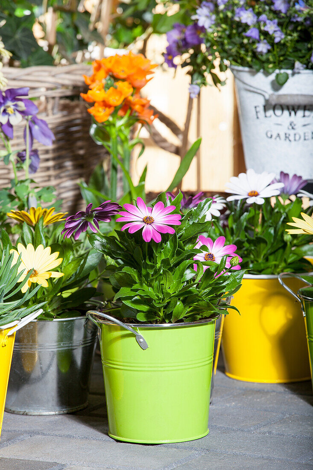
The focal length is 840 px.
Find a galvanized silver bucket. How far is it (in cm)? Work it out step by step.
Location: (51, 367)
Opposite edges: (26, 414), (78, 317)
Span in the image = √((78 − 26)² + (414 − 317)²) = 110 px
Physical span ≈ 12.7 cm
Distance = focal length × physical span ÷ span in the image = 840 × 12.7 ÷ 110 = 97.0 cm
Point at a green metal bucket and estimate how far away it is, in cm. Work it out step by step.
Location: (156, 379)
Opposite edges: (142, 324), (172, 441)
Span in the image = √((172 − 142)² + (441 − 324)²) = 121 px
Physical span ≈ 12.4 cm
Distance = focal length × physical span ÷ span in the image = 840 × 12.4 ÷ 121 = 86.1 cm
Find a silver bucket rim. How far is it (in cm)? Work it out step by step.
Location: (165, 324)
Opposite edges: (99, 323), (220, 316)
Span in the image = √((220 − 99)² + (323 − 316)²) = 121 px
Physical span ≈ 12.3 cm
Distance = focal length × physical span ÷ span in the image = 840 × 12.3 ÷ 121 = 85.4 cm
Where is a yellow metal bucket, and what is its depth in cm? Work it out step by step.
Location: (266, 333)
Opposite edges: (262, 276), (269, 383)
Span in the image = √((269 − 262)² + (383 − 276)²) = 107 px
Physical span ≈ 14.0 cm
Distance = focal length × physical span ÷ span in the image = 840 × 14.0 ÷ 107 = 109.9 cm
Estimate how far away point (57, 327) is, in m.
0.963
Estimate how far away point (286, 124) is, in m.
1.235
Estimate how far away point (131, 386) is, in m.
0.866
